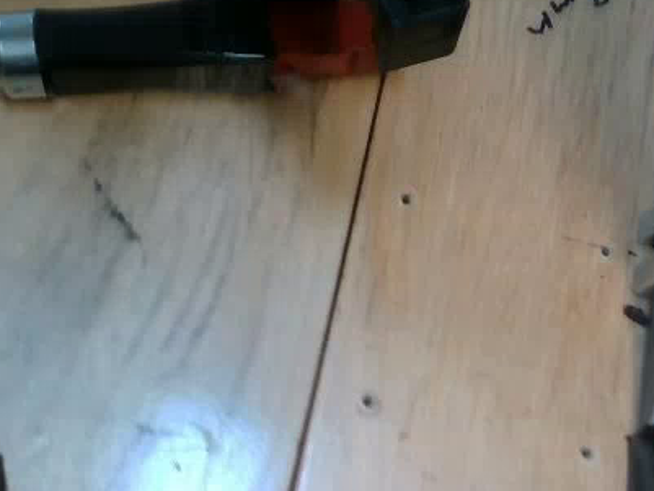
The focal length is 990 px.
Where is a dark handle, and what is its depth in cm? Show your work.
Location: (206, 43)
Opposite edges: (38, 56), (270, 38)
Apparent span = √((270 - 38)² + (56 - 38)²) = 233 px
True span ≈ 7.1 cm
Depth = focal length × true span / apparent span = 990 × 7.1 / 233 = 30.2 cm
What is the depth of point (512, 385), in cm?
31.0
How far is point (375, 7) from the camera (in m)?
0.24
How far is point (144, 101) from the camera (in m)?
0.32
